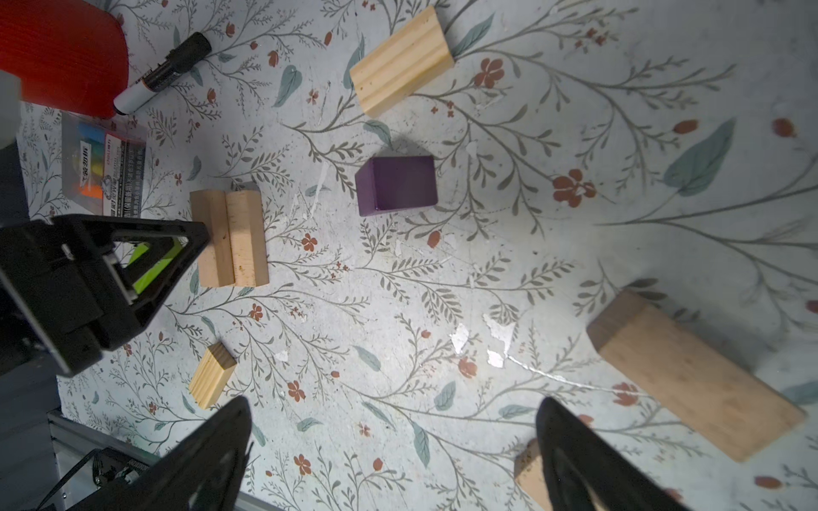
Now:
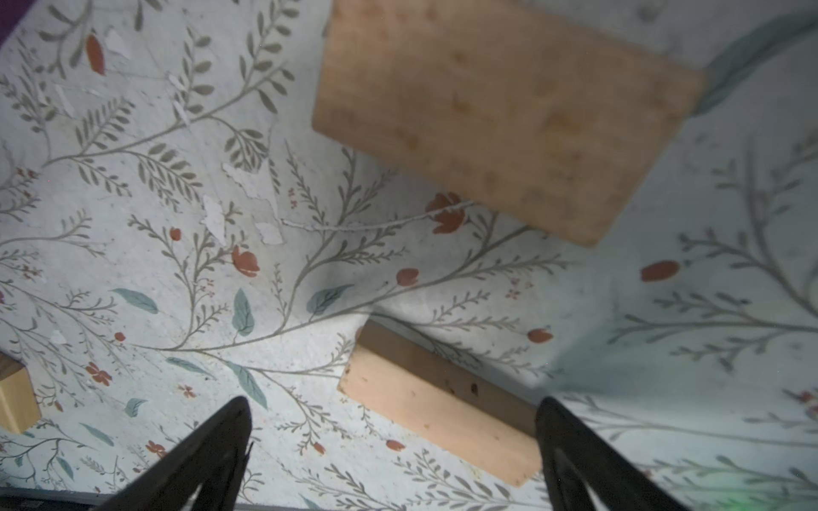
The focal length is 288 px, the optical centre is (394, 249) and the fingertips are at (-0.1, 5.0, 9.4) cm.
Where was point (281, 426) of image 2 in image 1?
[430, 485]
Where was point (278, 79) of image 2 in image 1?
[543, 292]
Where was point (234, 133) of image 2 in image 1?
[500, 303]
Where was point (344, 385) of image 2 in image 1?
[523, 477]
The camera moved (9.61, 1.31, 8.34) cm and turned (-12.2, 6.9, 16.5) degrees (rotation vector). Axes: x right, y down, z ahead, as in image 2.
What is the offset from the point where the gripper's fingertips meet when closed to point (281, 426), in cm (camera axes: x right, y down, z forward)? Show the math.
Match in image 1: (430, 485)
Lens distortion: small
Corrected for the turn = (430, 485) rotated by (12.2, -6.9, -16.5) degrees = (441, 382)
Disparity in x = 441 - 281 = 160 px
Pixels from centre = 441 - 394 = 47 px
Depth = (focal length * move right - pixels from centre * move ahead) / disparity = (288 * 9.61 - 47 * 8.34) / 160 = (2767.68 - 391.98) / 160 = 2375.7 / 160 = 14.8 cm
Right of the camera: about -5.8 cm
Down from the camera: about 8.5 cm
Offset = (right, down, depth) - fingertips = (-5.8, 8.5, 14.8) - (-0.1, 5.0, 9.4) = (-5.7, 3.5, 5.4) cm
Between the fingers? no
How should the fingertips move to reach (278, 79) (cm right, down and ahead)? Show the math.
Match in image 1: (543, 292)
Lens distortion: small
Corrected for the turn = (543, 292) rotated by (12.2, -6.9, -16.5) degrees = (500, 193)
Disparity in x = 500 - 278 = 222 px
Pixels from centre = 500 - 394 = 106 px
Depth = (focal length * move right - pixels from centre * move ahead) / disparity = (288 * 9.61 - 106 * 8.34) / 222 = (2767.68 - 884.04) / 222 = 1883.64 / 222 = 8.5 cm
Right of the camera: about -3.4 cm
Down from the camera: about -4.7 cm
Offset = (right, down, depth) - fingertips = (-3.4, -4.7, 8.5) - (-0.1, 5.0, 9.4) = (-3.3, -9.7, -0.9) cm
Between the fingers? no
